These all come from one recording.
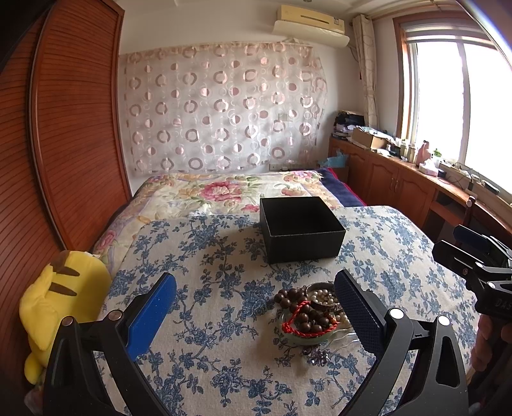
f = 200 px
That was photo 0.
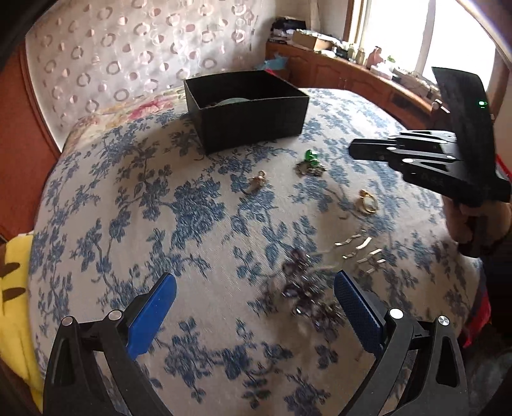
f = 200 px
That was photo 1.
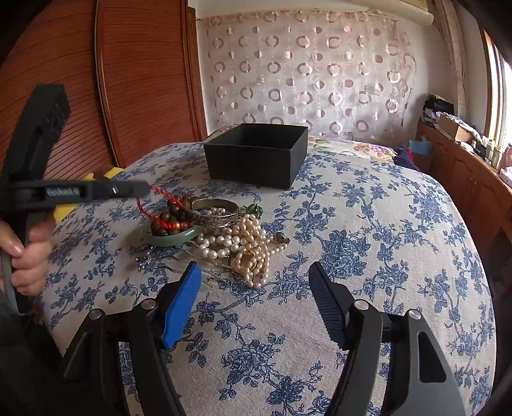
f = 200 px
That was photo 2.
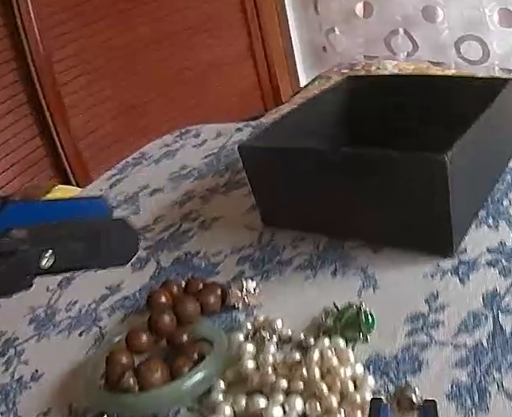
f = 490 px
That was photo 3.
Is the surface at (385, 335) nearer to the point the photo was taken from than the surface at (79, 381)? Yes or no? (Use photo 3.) yes
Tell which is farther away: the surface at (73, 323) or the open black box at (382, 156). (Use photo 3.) It's the surface at (73, 323).
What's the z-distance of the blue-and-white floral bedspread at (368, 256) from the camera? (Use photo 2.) 16.3 centimeters or so.
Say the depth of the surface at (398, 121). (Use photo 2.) 146.4 centimeters from the camera.
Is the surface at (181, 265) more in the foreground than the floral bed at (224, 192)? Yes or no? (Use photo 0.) yes
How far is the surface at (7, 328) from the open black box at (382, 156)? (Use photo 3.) About 27.9 centimeters apart.
